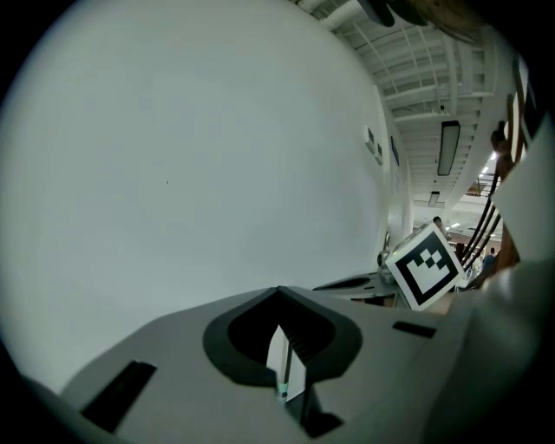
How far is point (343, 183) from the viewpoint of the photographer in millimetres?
307

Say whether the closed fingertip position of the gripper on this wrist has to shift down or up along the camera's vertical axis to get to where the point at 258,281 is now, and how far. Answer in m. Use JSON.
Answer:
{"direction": "down", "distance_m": 0.039}

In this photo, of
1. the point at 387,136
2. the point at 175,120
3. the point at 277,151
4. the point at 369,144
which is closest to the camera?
the point at 175,120

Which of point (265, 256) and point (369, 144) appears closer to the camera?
point (265, 256)

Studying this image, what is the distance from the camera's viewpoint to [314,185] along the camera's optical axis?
0.243m

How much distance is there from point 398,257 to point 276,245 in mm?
160

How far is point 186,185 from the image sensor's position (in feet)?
0.409

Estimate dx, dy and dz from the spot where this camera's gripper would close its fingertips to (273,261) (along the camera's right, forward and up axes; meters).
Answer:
(-0.015, 0.094, -0.010)

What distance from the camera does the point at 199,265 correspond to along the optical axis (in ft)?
0.459

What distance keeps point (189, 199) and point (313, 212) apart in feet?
0.673

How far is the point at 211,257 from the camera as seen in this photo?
14.8cm

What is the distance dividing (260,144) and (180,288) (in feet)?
0.717

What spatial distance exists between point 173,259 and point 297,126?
28.0cm

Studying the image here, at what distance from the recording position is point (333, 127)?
27.0cm

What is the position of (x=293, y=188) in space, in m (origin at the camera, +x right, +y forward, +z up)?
(0.026, 0.215, 0.056)

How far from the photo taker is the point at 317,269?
10.84 inches

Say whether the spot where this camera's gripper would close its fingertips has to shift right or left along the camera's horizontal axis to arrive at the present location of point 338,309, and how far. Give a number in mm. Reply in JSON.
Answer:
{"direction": "right", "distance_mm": 28}

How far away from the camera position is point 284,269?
8.57 inches

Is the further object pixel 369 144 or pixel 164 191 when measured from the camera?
pixel 369 144

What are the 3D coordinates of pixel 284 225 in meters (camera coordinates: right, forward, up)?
(0.009, 0.210, -0.005)

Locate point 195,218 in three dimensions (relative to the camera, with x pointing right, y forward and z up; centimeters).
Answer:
(-9.4, 13.4, 0.3)

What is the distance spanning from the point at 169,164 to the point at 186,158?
2.0 centimetres

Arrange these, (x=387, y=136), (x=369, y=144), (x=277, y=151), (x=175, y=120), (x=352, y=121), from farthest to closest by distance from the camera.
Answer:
(x=387, y=136), (x=369, y=144), (x=352, y=121), (x=277, y=151), (x=175, y=120)

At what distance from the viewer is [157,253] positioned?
111 mm

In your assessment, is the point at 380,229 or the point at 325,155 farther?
the point at 380,229

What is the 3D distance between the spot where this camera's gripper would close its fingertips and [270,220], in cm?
10.3

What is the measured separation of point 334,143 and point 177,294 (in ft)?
1.336
